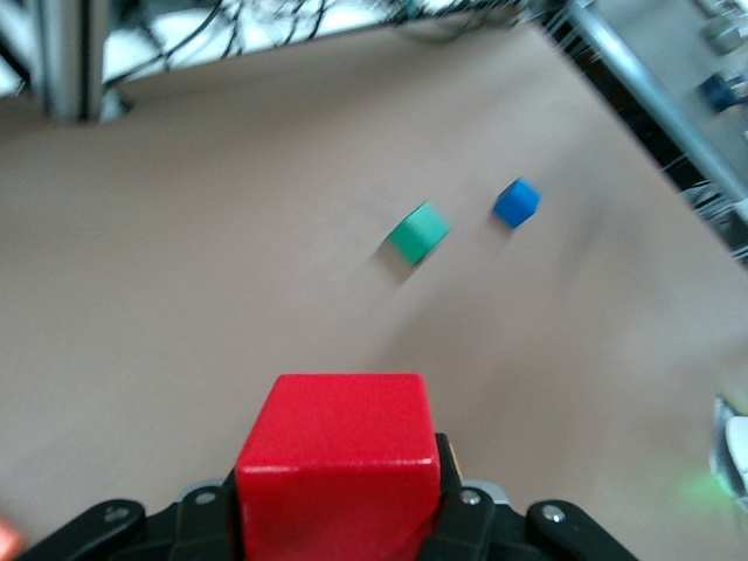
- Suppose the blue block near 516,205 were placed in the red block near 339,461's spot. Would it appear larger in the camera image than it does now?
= yes
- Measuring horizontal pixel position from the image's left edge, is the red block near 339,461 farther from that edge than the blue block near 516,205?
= no
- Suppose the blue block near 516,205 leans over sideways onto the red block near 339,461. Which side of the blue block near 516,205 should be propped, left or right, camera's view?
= left
